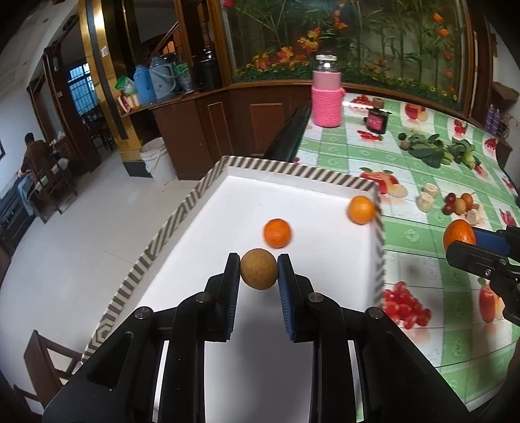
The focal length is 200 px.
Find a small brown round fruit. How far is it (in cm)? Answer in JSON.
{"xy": [259, 269], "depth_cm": 10.9}
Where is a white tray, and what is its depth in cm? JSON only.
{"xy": [257, 376], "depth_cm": 12.4}
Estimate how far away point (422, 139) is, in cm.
32.9
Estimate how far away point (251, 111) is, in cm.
127.1
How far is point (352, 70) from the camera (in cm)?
94.1
